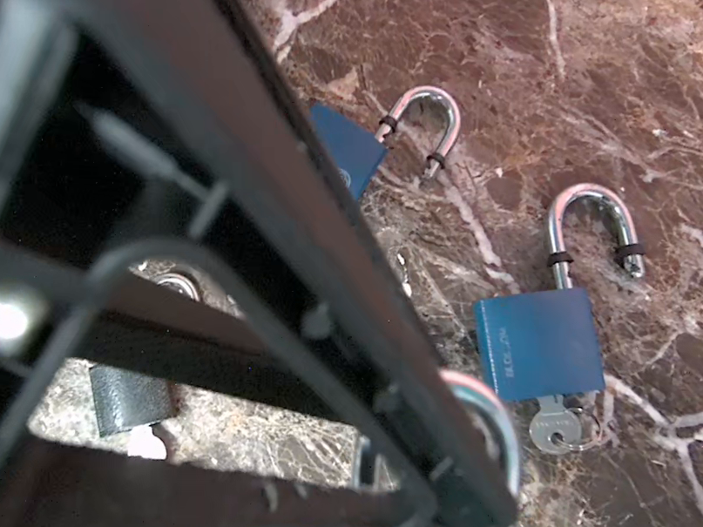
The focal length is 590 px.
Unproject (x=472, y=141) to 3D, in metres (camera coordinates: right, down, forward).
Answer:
(0.052, -0.050, 0.274)

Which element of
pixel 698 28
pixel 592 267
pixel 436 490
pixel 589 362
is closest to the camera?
pixel 436 490

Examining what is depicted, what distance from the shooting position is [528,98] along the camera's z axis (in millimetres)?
279

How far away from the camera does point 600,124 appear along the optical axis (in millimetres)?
279

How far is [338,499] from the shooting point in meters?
0.08

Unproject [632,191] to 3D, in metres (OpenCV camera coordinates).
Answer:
(0.119, -0.029, 0.273)

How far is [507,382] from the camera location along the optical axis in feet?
0.78

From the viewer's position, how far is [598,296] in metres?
0.26

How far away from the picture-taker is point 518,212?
0.880 feet

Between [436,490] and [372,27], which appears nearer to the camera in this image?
[436,490]

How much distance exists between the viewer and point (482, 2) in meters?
0.29

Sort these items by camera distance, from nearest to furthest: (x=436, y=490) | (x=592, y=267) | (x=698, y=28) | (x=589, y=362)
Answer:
(x=436, y=490) < (x=589, y=362) < (x=592, y=267) < (x=698, y=28)

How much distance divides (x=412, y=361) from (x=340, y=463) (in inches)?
7.66

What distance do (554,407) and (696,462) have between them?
58 millimetres

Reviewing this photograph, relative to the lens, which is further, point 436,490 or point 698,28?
point 698,28

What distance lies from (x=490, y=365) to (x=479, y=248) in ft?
0.16

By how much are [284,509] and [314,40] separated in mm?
244

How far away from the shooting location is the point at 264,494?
0.241 ft

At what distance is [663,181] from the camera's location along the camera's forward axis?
27.4cm

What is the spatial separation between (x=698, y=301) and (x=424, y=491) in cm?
23.5

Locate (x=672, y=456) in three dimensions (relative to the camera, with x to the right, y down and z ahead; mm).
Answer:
(126, 73, 250)

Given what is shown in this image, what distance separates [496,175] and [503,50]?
0.06m
